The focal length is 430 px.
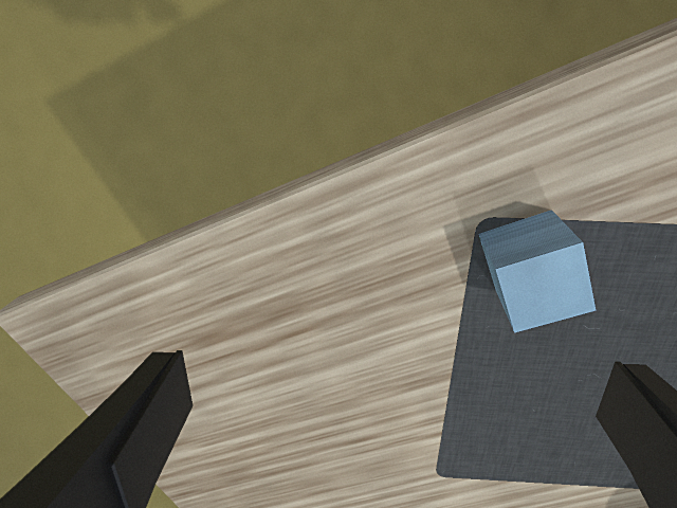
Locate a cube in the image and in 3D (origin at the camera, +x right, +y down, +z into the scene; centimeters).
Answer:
[538, 271], at (10.1, 0.9, 21.1)

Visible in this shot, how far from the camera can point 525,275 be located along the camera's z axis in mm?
213

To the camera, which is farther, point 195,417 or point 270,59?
point 270,59

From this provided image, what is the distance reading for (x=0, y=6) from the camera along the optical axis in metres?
0.887

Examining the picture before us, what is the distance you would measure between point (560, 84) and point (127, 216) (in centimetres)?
107.7

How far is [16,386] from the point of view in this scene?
1.401 metres

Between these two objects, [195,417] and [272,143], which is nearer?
[195,417]

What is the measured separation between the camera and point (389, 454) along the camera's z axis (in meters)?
0.347

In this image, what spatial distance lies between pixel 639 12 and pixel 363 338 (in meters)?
0.899

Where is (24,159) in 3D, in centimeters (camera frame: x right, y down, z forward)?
(-73.4, -22.2, 103.6)

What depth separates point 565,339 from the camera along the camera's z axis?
0.917 feet

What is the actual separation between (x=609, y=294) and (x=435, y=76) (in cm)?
72.1

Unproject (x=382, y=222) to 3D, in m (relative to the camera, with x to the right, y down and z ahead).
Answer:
(0.026, -0.019, 0.253)

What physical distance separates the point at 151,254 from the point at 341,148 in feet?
2.386

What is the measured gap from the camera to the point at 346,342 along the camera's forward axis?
0.297 metres

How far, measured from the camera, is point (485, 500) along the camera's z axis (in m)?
0.364

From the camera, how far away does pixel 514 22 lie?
810 millimetres
